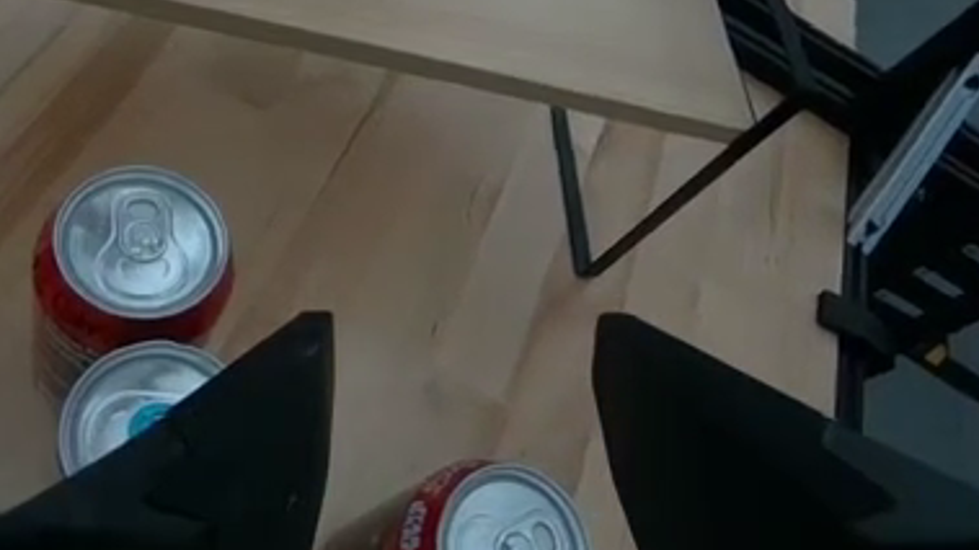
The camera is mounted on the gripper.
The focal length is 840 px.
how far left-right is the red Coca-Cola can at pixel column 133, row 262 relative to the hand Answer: 0.092 meters to the left
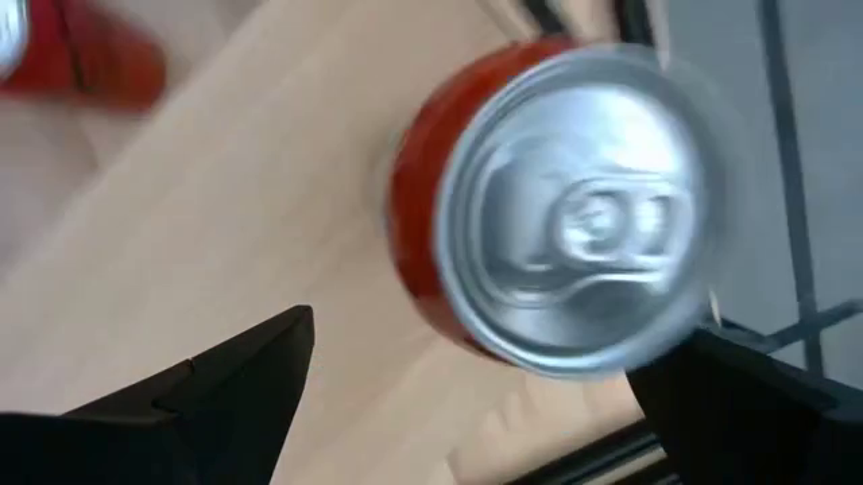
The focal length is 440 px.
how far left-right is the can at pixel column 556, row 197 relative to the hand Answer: 0.010 meters to the right
